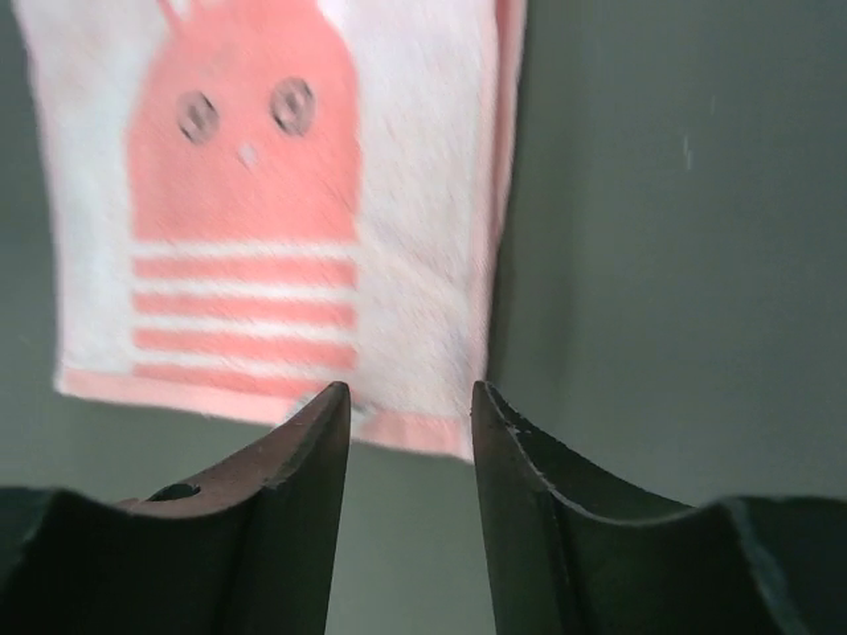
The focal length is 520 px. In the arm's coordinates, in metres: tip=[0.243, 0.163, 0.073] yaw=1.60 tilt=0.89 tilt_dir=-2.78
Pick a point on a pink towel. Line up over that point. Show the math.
Pink towel: at (278, 172)
Where the gripper would land: (470, 365)
Offset right in the image ~ -0.089 m
Offset up in the image ~ 0.082 m
Image right, in the arm's axes = (cos(yaw), sin(yaw)) = (cos(1.60), sin(1.60)) = (-0.029, 1.000)
Image up, in the arm's axes = (-sin(yaw), cos(yaw)) = (-1.000, -0.029)
Move = offset right * image right + offset up * image up = -0.089 * (-0.029, 1.000) + 0.082 * (-1.000, -0.029) = (-0.079, -0.091) m
Target = tip + move = (0.243, 0.163) + (-0.079, -0.091) = (0.164, 0.072) m
Length of the move = sqrt((-0.079)**2 + (-0.091)**2) = 0.121 m
Already lined up (within 0.02 m)? 0.121 >= 0.02, so no
